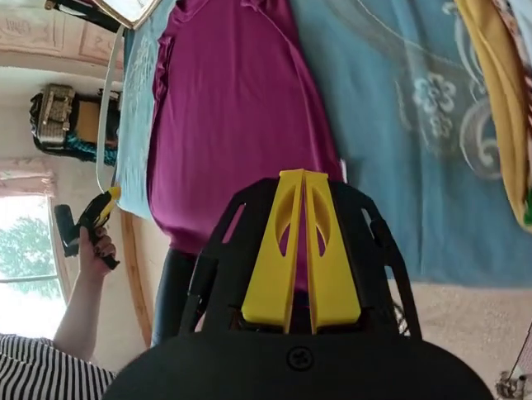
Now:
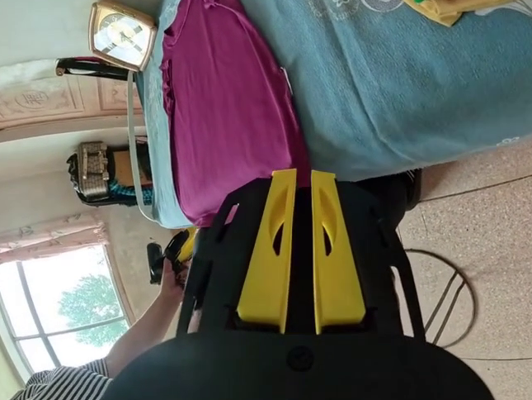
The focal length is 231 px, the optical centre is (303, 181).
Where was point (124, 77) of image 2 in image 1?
[114, 29]
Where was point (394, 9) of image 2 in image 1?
[489, 178]
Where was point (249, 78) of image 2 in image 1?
[287, 137]
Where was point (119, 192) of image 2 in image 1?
[75, 146]
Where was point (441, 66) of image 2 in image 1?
[499, 256]
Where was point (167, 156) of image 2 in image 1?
[142, 142]
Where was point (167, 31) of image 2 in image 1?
[179, 2]
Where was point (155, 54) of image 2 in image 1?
[155, 19]
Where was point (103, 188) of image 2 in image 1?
[60, 138]
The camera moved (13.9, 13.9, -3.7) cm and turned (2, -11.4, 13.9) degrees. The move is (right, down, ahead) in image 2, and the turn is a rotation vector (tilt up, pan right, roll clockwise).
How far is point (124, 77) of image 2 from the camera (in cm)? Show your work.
Same point in image 1: (114, 29)
Lens distortion: too large to triangulate
Estimated depth ~ 156.4 cm
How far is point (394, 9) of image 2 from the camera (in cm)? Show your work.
Same point in image 1: (489, 178)
Lens distortion: too large to triangulate
Estimated depth ~ 20.4 cm
